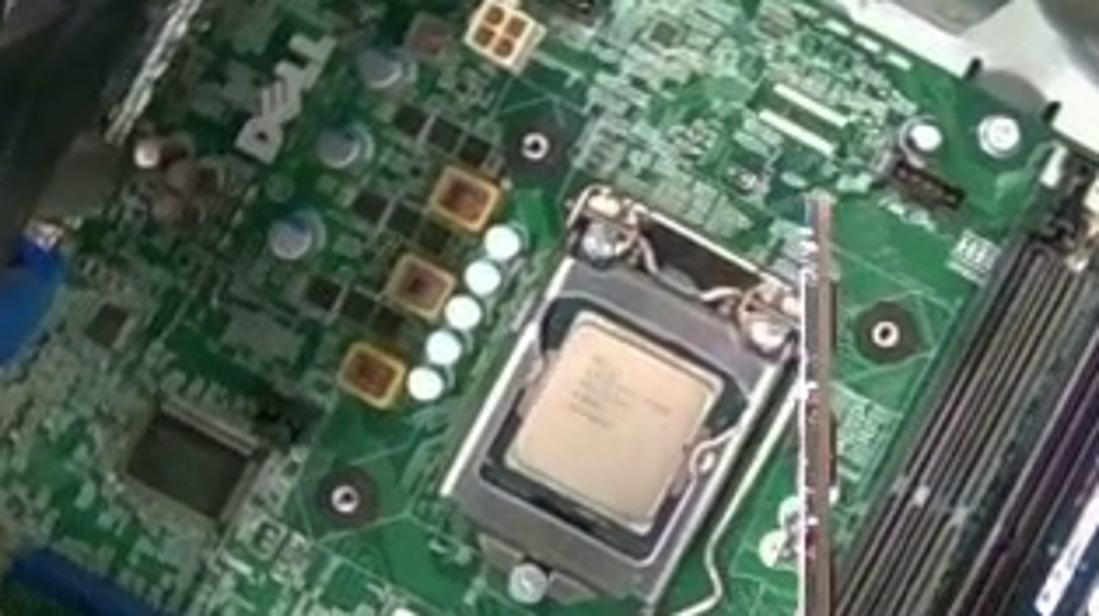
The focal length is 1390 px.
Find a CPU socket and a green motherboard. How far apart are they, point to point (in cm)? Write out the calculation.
CPU socket: at (649, 369), depth: about 25.6 cm
Green motherboard: at (362, 533), depth: about 26.1 cm
Gap across the image: about 6.3 cm
Depth gap = 26.1 - 25.6 = 0.5 cm
Distance = sqrt(gap across the image^2 + depth gap^2) = sqrt(6.3^2 + 0.5^2) = 6.3 cm
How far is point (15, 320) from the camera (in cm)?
25.6
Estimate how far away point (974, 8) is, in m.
0.249
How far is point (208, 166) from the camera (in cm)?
26.1
